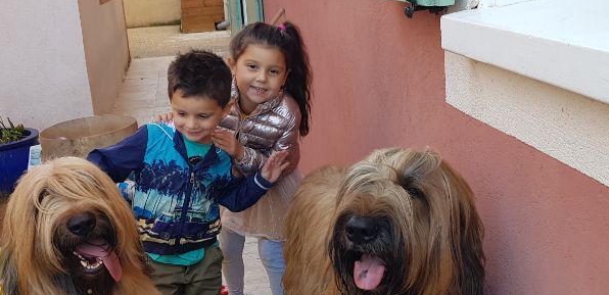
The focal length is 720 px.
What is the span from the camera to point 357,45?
3.69m

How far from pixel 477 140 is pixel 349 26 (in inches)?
67.2

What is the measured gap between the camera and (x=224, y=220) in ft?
12.1

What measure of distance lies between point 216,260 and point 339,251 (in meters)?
1.34

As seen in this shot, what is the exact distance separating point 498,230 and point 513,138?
0.35 m

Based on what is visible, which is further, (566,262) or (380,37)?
(380,37)

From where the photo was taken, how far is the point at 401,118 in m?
3.01

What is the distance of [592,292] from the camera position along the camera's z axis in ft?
5.54

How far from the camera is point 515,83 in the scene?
1914 millimetres

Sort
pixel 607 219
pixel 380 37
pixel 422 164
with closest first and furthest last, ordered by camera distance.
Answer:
1. pixel 607 219
2. pixel 422 164
3. pixel 380 37

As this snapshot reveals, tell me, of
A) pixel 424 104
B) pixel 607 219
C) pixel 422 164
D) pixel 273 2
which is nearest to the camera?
pixel 607 219

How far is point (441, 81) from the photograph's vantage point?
2.46 meters

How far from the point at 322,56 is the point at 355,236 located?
3.00 metres

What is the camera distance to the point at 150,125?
296 centimetres

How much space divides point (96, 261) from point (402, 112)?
1.38 meters

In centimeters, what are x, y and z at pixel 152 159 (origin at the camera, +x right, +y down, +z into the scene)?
(-61, 5, 288)

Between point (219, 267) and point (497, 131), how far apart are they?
5.06 ft

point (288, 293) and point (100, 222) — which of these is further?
point (288, 293)

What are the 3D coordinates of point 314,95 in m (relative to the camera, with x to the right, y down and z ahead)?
(0.07, -0.37, 5.10)

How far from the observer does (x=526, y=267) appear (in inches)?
80.1

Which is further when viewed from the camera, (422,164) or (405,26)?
(405,26)

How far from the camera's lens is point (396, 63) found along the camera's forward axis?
298cm

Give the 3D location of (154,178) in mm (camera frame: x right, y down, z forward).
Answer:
(-607, 124, 2887)
